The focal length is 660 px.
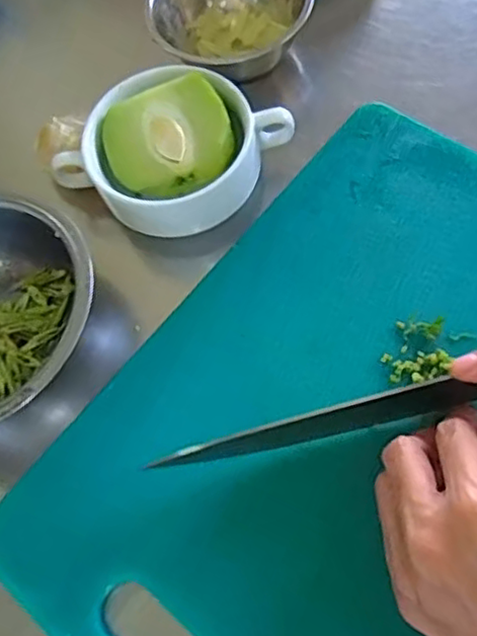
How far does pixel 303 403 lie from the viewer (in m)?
0.361

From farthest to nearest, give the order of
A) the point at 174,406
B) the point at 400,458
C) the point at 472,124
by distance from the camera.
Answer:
the point at 472,124 → the point at 174,406 → the point at 400,458

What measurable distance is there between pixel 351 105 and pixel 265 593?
1.003ft

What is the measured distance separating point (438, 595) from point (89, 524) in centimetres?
17.7

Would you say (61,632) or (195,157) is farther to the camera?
(195,157)

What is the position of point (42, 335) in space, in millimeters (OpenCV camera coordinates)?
(-113, 9, 392)

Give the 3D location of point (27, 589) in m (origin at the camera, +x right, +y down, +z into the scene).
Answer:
(-0.103, 0.133, 0.342)

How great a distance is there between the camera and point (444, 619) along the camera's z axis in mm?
264

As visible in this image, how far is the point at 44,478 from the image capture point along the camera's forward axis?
0.357 meters

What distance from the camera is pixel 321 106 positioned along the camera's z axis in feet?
1.467

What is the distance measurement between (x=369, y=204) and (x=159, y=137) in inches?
5.18

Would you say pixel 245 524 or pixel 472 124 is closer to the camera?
pixel 245 524

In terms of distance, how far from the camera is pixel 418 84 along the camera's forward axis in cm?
43.1

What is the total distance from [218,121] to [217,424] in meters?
0.175

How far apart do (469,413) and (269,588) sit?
130 mm

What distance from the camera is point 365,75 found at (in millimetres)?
445

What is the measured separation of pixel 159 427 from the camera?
0.365m

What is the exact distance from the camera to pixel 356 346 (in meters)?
0.361

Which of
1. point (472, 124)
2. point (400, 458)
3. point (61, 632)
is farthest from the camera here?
point (472, 124)

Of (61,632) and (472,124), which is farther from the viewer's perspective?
(472,124)

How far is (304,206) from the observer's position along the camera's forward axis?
0.396 m

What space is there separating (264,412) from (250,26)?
0.914ft

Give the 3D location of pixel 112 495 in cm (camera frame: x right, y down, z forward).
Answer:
(-6.4, 9.1, 35.4)
